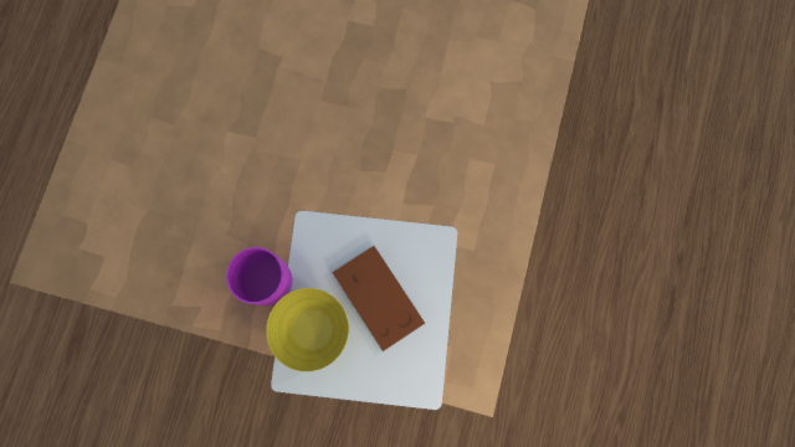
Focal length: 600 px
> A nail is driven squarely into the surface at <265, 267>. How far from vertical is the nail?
approx. 0°
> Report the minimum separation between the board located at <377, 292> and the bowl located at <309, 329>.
approx. 1.3 inches
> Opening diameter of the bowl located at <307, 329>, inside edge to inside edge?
approx. 5.5 inches
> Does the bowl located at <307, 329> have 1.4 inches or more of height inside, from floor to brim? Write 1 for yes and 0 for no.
1
